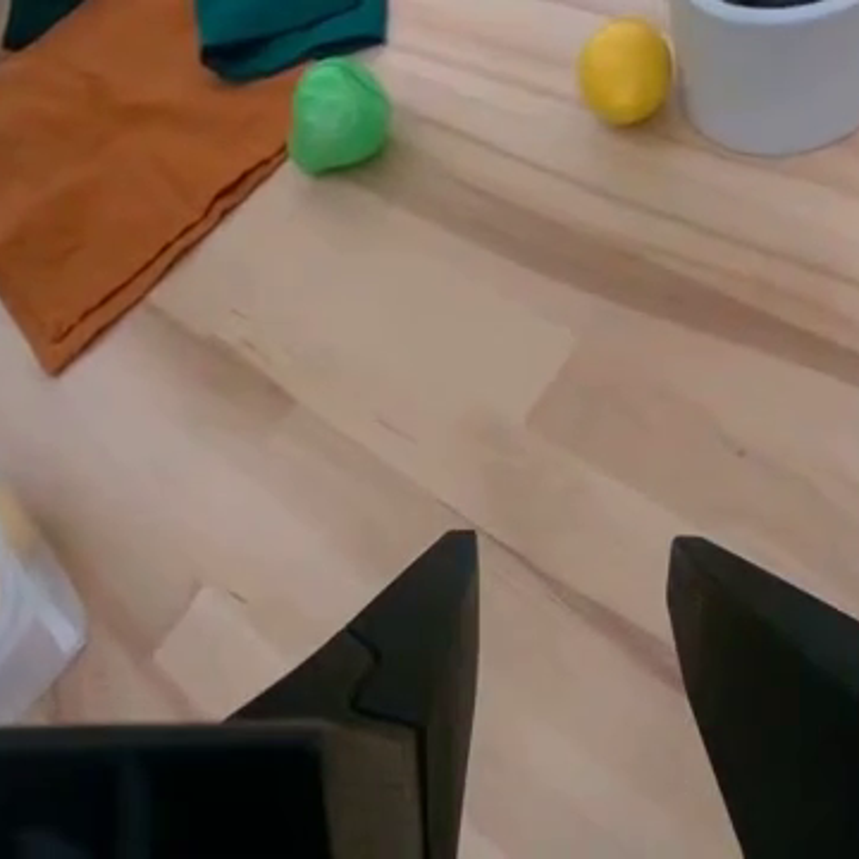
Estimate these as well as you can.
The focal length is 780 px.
- Would the green ball go between two walls 9 centimetres apart?
= Yep
- Next: the white pot or the green ball, which is closer to the camera?
= white pot
- distance camera the yellow lemon at pixel x=623, y=60
Report lengths in cm. Number only.
= 34.2
